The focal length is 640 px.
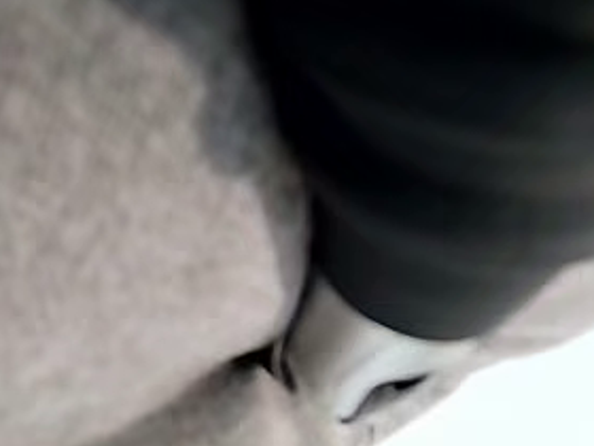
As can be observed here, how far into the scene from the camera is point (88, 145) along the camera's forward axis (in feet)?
0.20

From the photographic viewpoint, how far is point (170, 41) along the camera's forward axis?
6.3 cm

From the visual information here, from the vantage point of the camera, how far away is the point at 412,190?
0.222 ft

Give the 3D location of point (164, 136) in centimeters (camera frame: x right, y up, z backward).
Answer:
(-1.4, 0.9, -6.5)

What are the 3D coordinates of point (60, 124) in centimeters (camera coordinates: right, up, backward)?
(-2.2, 1.0, -6.0)

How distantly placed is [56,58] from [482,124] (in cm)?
3.8

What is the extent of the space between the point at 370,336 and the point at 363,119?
27 mm

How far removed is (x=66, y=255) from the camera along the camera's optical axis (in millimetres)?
64

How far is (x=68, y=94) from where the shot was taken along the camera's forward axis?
5.9 cm

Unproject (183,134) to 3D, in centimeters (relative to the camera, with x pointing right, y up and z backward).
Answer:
(-1.2, 0.9, -6.6)

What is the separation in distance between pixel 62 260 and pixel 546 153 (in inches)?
1.84

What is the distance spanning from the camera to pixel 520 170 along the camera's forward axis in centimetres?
6.4

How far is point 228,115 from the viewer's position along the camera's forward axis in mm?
68

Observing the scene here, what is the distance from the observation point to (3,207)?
5.9 cm

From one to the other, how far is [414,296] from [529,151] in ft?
0.07

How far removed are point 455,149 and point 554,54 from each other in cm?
1.0

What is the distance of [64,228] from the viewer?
63 millimetres
